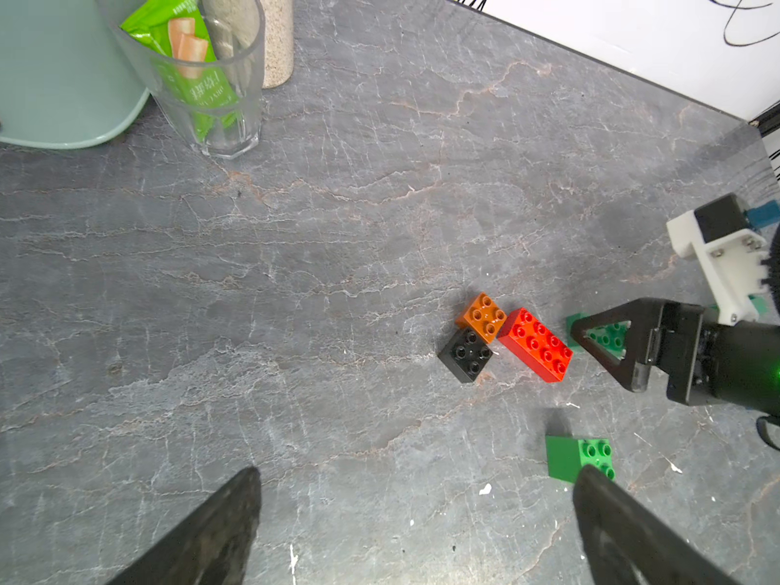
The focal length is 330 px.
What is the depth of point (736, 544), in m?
0.335
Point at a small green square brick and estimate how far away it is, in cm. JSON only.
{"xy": [572, 454], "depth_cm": 26.4}
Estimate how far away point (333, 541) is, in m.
0.220
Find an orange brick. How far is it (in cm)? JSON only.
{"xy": [484, 318], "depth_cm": 28.4}
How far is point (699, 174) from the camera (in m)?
0.502
